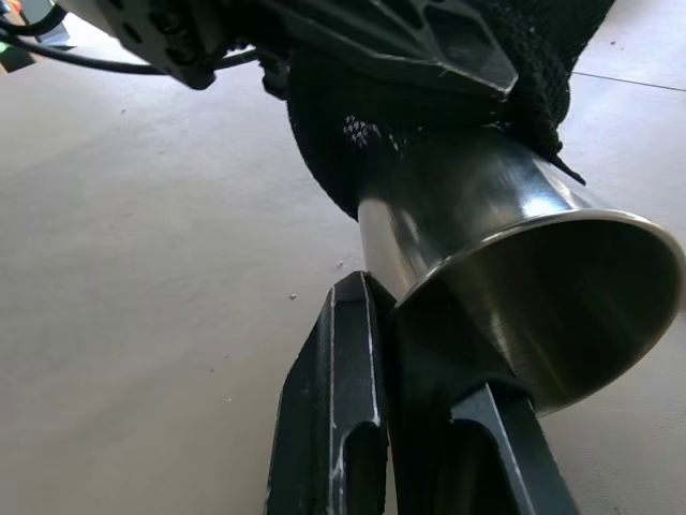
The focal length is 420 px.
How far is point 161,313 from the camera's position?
15.3 cm

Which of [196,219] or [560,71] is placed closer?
[560,71]

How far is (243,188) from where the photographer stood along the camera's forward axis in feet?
0.654

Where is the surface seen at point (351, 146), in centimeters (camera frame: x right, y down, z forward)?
(0.3, -2.6, 9.9)

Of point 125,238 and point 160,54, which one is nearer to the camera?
point 160,54

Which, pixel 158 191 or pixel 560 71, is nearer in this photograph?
pixel 560 71

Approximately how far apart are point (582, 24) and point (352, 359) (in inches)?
3.41

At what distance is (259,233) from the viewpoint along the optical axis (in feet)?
0.571

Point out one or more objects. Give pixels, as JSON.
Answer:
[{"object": "black mesh", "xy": [321, 128]}, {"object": "shiny cup", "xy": [505, 246]}]

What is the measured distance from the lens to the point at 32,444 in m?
0.123

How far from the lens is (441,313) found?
0.069 meters

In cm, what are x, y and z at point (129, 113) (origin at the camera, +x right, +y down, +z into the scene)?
(-14.8, -10.2, 29.6)

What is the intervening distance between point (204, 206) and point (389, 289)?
144 mm

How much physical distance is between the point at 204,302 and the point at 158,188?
9.4cm

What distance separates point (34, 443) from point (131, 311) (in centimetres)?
5.0

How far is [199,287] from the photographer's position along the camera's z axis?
160mm

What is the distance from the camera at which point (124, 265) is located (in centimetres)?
17.8

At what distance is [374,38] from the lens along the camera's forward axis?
7.4 centimetres
